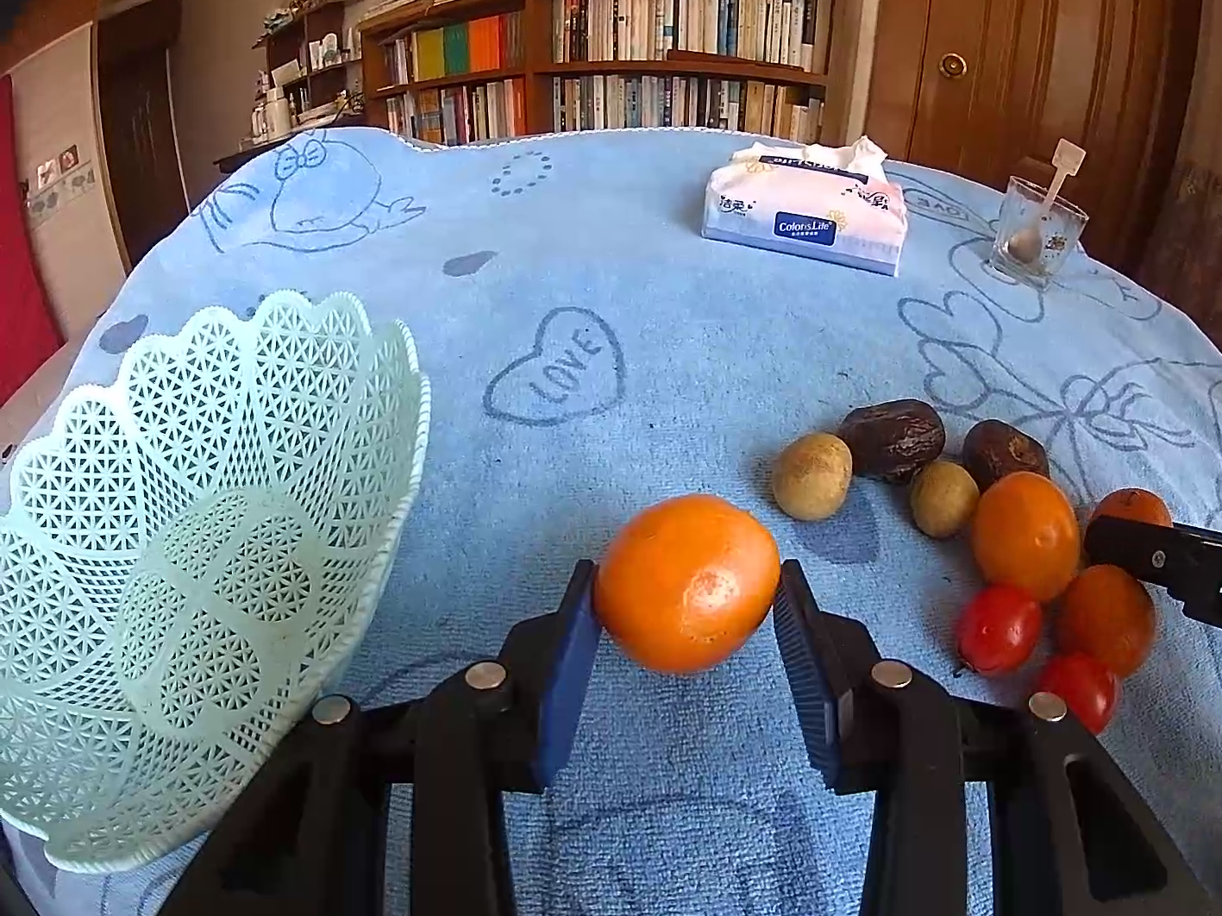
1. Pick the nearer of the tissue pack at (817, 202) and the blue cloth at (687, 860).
I'd say the blue cloth.
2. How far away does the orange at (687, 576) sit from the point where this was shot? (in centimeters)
10.0 centimeters, roughly.
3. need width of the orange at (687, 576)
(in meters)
It measures about 0.038 meters.
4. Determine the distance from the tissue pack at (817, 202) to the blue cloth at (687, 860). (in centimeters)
About 32.1 centimeters apart.
